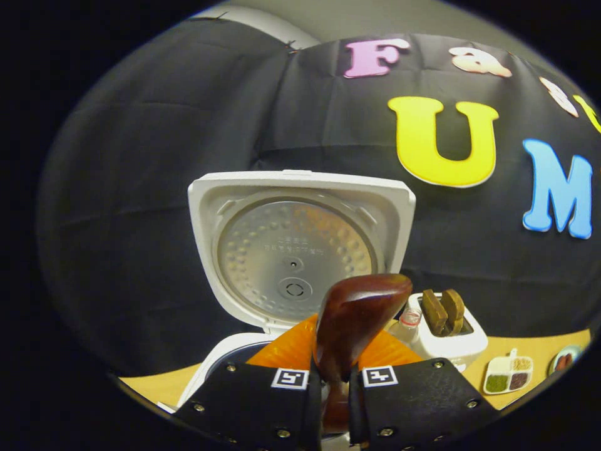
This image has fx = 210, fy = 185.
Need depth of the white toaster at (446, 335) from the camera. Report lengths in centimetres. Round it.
The range from the camera to the white toaster at (446, 335) is 20 centimeters.
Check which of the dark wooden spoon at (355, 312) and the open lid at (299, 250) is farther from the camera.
Measured from the camera, the farther of the dark wooden spoon at (355, 312) and the open lid at (299, 250) is the open lid.
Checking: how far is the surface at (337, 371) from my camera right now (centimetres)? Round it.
By my estimate, the surface at (337, 371) is 7 centimeters from the camera.
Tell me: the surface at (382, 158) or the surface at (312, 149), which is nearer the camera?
Comparing how far the surface at (382, 158) and the surface at (312, 149) are from the camera, the nearer is the surface at (382, 158).
